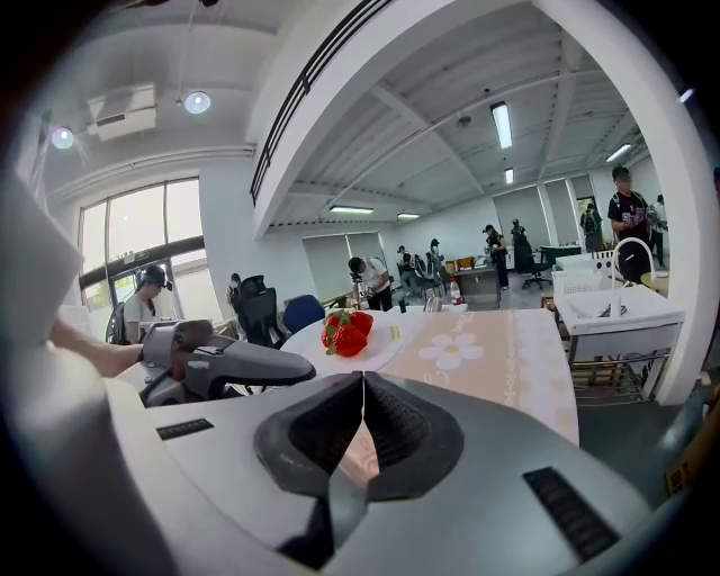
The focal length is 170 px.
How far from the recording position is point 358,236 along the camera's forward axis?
506.4cm

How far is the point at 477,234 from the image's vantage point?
409.2cm

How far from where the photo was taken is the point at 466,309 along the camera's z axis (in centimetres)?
114.4

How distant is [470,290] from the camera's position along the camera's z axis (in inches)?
118.03

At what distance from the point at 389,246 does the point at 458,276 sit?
2.862m

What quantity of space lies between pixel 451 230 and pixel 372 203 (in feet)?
8.291

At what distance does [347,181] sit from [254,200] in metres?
2.416

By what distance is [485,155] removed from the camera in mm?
2402

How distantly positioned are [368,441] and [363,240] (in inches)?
204.80

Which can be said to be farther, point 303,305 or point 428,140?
point 428,140

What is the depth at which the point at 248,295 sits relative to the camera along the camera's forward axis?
53.24 inches

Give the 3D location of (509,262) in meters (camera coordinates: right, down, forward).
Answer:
(3.423, -0.602, 3.241)

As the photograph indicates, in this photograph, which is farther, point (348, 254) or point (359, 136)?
point (348, 254)

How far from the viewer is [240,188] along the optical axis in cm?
325.4

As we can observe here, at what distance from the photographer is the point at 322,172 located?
2394mm

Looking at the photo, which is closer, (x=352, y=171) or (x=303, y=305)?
(x=303, y=305)

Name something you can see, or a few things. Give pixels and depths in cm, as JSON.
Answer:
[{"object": "plate", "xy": [370, 349], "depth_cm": 15.8}]

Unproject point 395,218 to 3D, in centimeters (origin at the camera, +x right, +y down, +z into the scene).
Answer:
(102.9, -222.1, 514.1)
